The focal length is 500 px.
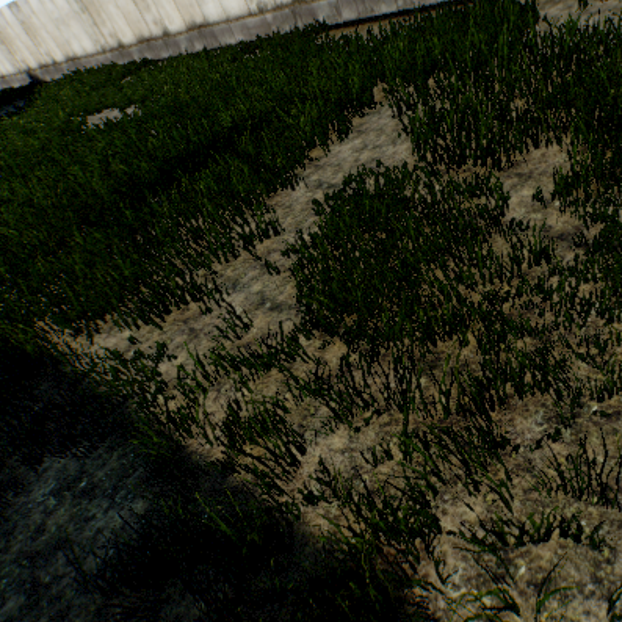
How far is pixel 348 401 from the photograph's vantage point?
332 centimetres

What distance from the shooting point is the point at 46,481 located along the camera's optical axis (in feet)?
13.9

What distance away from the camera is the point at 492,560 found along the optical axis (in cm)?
241

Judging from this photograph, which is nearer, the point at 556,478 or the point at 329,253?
the point at 556,478

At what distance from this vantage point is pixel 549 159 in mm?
4816

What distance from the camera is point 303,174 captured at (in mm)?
6898

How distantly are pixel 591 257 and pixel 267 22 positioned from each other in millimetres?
14843

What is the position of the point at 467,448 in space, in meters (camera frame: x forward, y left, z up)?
(2.89, -0.94, -0.81)

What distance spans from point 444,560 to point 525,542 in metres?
0.41

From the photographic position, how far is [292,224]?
5901mm

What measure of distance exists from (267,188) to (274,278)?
6.50 feet

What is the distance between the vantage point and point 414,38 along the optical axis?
9.28 metres

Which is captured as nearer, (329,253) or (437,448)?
(437,448)

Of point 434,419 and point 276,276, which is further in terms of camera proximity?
point 276,276

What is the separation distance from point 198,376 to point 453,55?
6.13 m

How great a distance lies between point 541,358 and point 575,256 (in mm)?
1051

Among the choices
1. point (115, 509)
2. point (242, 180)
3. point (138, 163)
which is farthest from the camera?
point (138, 163)

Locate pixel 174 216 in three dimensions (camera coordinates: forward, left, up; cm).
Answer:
(730, 184, 132)

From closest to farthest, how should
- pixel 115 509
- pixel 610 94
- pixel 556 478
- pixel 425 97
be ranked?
pixel 556 478 → pixel 115 509 → pixel 610 94 → pixel 425 97

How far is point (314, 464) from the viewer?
3287 mm

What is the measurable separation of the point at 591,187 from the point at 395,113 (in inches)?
152

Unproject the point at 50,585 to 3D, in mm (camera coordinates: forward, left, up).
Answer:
(3481, 1584, -1705)

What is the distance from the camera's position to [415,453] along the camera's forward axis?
3.02 m
